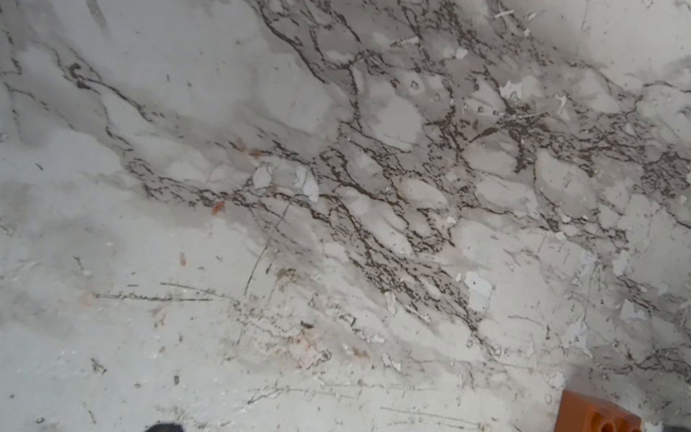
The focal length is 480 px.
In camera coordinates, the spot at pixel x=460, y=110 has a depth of 21.2 centimetres.
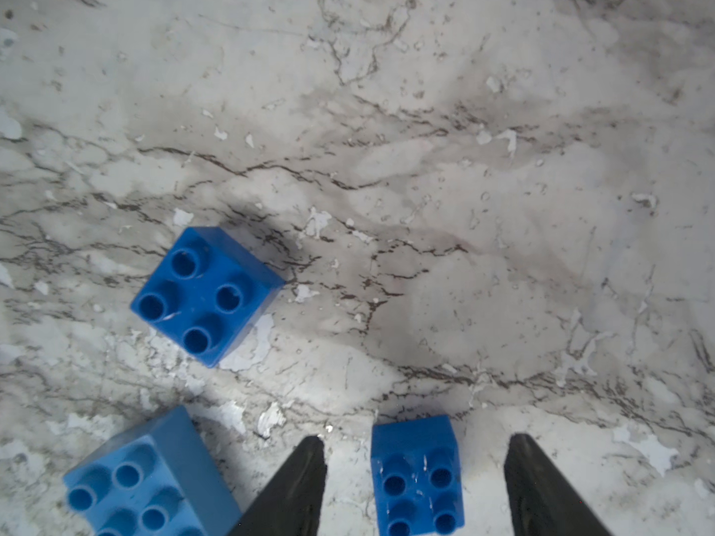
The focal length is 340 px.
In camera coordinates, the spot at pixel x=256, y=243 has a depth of 13.4 centimetres.
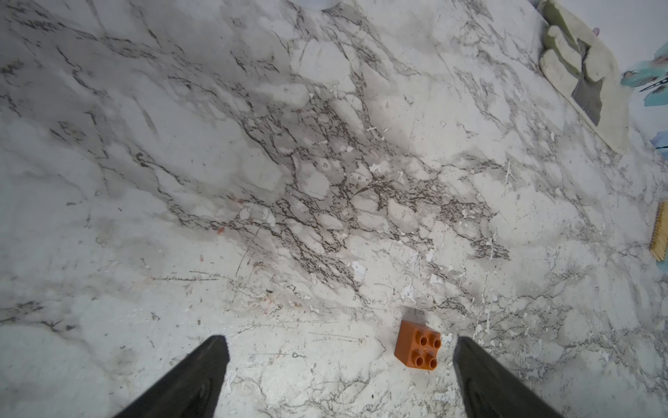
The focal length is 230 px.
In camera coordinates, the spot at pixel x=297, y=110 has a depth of 19.2 centimetres.
